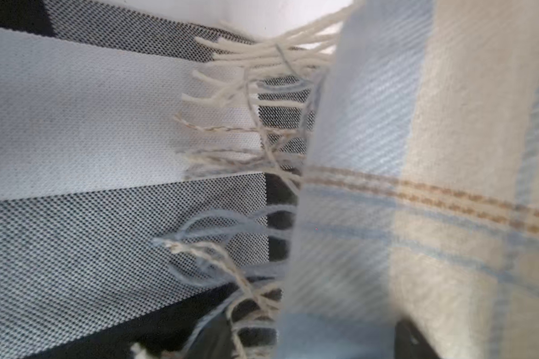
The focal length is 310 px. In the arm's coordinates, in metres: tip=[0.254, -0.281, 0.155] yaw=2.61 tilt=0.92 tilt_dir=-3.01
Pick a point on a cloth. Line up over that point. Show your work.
Cloth: at (530, 194)
Where the gripper would land: (157, 252)
Error right in the picture ≈ 0.033 m
Error up in the picture ≈ 0.040 m
Picture right, in the arm's axes = (cos(yaw), sin(yaw)) = (cos(2.61), sin(2.61)) = (-0.862, 0.507)
Picture up, in the arm's axes = (-sin(yaw), cos(yaw)) = (-0.507, -0.862)
Move = error right × picture right + error up × picture up = 0.033 × (-0.862, 0.507) + 0.040 × (-0.507, -0.862) = (-0.049, -0.018) m
Target = tip + move = (0.254, -0.281) + (-0.049, -0.018) = (0.205, -0.299) m
Length of the move = √((-0.049)² + (-0.018)²) = 0.052 m
Lined up already (within 0.02 m)? 0.052 ≥ 0.02, so no
